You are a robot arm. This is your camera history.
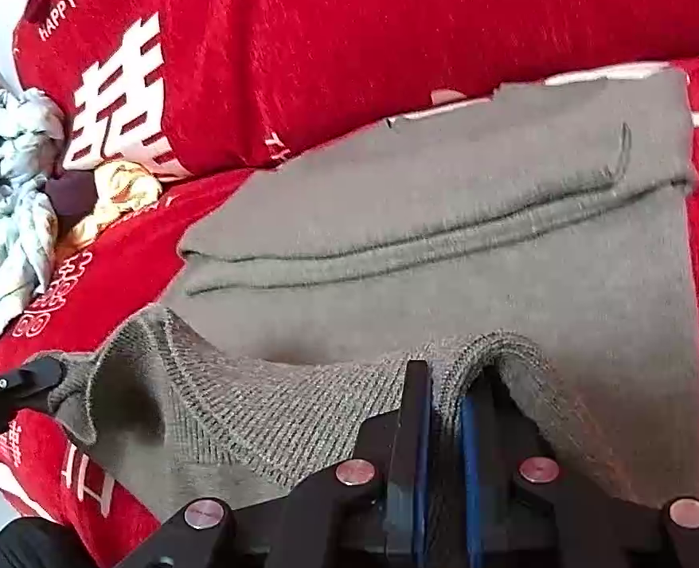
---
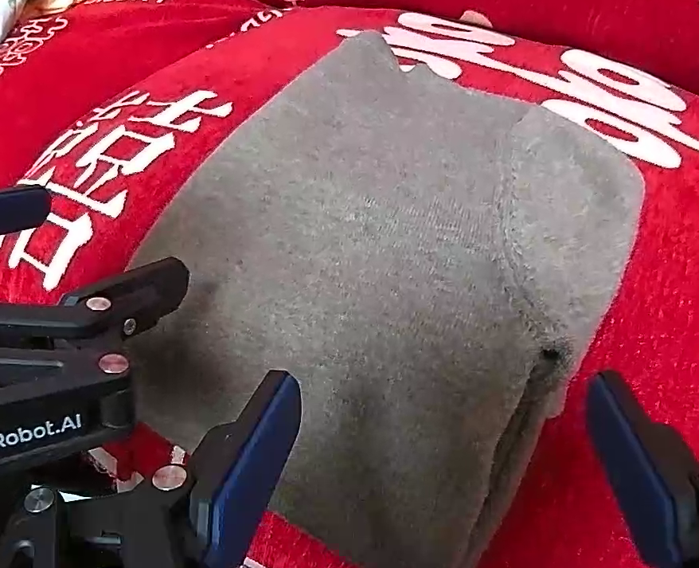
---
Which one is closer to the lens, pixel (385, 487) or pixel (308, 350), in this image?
pixel (385, 487)
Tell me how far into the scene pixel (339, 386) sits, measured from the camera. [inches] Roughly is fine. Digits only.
7
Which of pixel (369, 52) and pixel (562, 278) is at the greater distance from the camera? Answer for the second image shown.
pixel (369, 52)
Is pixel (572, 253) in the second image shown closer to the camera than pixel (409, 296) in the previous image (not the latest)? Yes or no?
Yes.
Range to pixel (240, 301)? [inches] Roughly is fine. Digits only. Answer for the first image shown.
14
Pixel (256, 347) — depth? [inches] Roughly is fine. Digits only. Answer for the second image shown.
7
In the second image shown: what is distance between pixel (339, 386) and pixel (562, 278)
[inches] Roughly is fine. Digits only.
4
